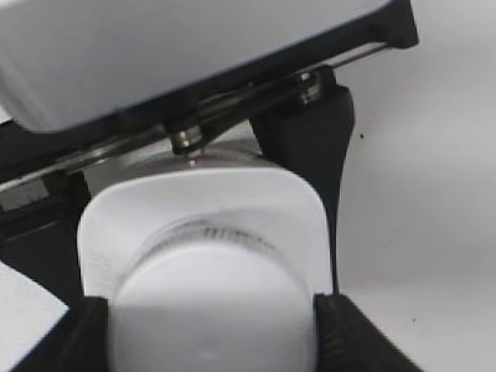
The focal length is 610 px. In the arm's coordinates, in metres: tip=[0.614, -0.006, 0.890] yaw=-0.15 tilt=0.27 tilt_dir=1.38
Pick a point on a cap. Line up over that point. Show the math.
Cap: at (206, 355)
Going straight down, the gripper lands at: (212, 341)
Error right in the image ≈ -0.001 m
Error up in the image ≈ 0.002 m
Image right, in the arm's axes = (cos(yaw), sin(yaw)) = (cos(-0.15), sin(-0.15)) = (0.989, -0.149)
Image up, in the arm's axes = (-sin(yaw), cos(yaw)) = (0.149, 0.989)
Move = error right × image right + error up × image up = -0.001 × (0.989, -0.149) + 0.002 × (0.149, 0.989) = (-0.001, 0.002) m
Target = tip + move = (0.614, -0.006) + (-0.001, 0.002) = (0.613, -0.004) m
Length of the move = √((-0.001)² + 0.002²) = 0.002 m
Already lined up (within 0.02 m)? 0.002 < 0.02, so yes
